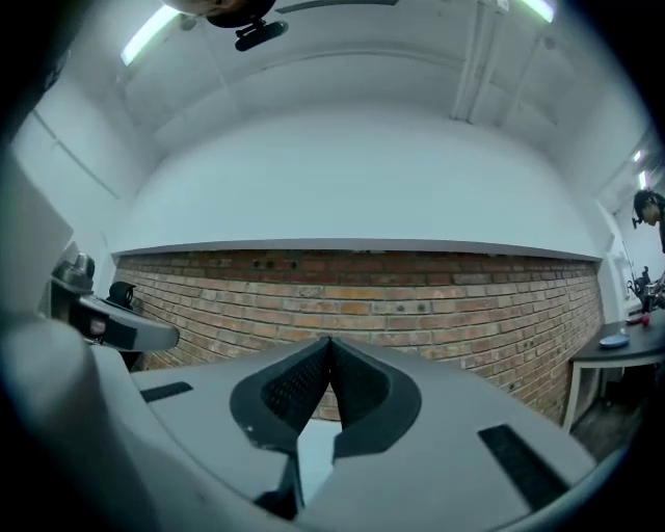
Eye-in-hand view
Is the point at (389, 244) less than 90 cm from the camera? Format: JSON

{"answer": true}

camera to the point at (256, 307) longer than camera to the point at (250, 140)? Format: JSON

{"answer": false}

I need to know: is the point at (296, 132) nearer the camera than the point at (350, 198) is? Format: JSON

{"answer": false}

